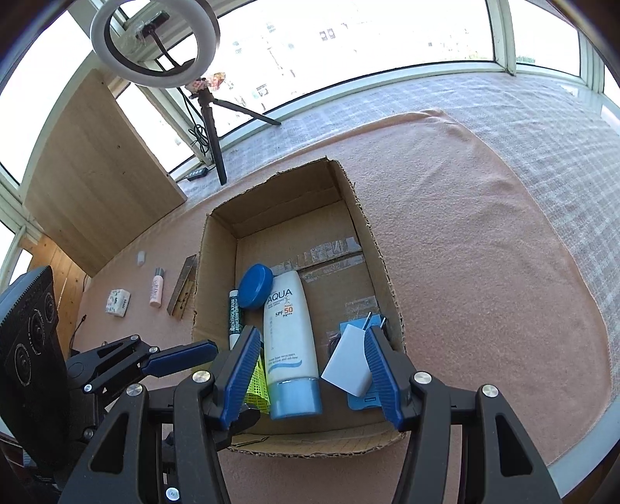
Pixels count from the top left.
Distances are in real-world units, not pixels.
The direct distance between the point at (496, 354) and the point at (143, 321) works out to 48.9 centimeters.
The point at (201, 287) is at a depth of 22.5 centimeters.
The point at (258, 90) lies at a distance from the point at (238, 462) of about 66.7 centimeters.
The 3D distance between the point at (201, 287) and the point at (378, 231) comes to 19.4 centimeters.
